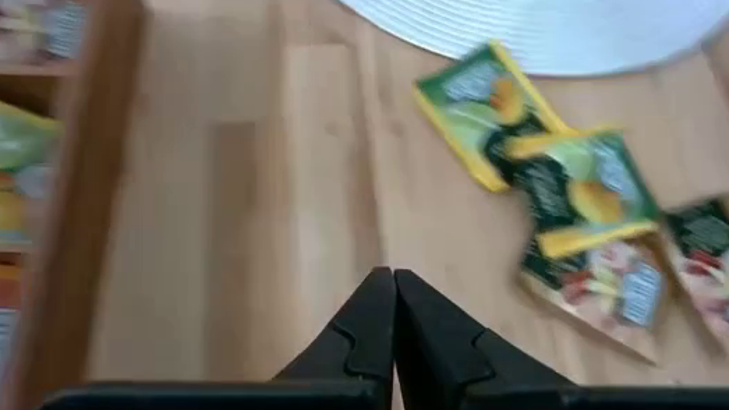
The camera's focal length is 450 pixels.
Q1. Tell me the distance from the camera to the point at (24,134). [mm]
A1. 193

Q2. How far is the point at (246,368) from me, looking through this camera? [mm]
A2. 198

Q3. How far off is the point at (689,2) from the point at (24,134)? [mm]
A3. 390

